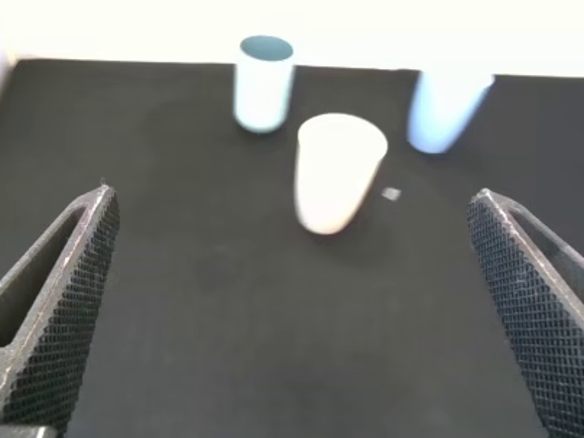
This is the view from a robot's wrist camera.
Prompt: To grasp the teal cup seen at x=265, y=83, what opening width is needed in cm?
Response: 6.7

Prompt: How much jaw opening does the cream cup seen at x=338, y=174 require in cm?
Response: 7.4

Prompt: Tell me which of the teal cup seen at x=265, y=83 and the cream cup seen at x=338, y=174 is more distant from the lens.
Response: teal cup

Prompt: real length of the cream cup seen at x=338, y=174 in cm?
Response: 11.6

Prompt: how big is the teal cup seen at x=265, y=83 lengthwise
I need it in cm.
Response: 11.6

